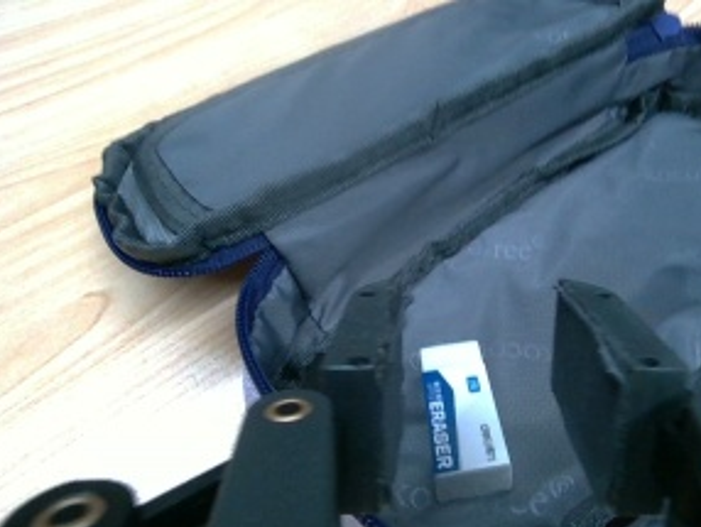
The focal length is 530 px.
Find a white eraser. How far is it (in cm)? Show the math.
Pixel: (466, 442)
Endpoints: (453, 343), (476, 493)
Apparent span = sqrt((476 - 453)^2 + (493 - 343)^2) = 152 px
True span: about 4.1 cm
Depth = focal length * true span / apparent span = 530 * 4.1 / 152 = 14.3 cm
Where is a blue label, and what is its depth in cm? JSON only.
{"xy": [439, 395], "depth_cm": 14.1}
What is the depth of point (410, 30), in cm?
21.6
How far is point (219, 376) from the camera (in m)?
0.165
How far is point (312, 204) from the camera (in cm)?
15.4
